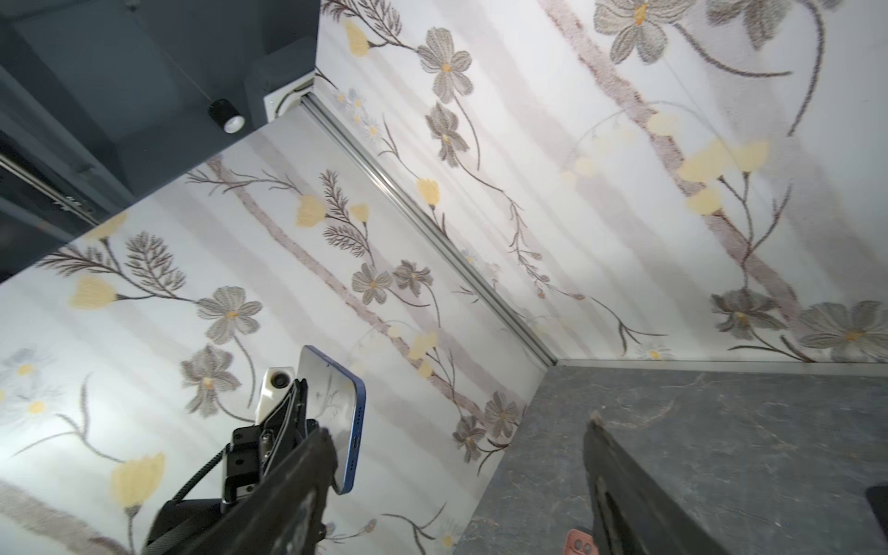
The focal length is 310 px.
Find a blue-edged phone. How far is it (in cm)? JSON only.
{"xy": [337, 394], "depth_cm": 24.1}
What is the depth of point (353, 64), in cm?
65.7
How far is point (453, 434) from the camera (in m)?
0.79
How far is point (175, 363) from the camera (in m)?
0.59
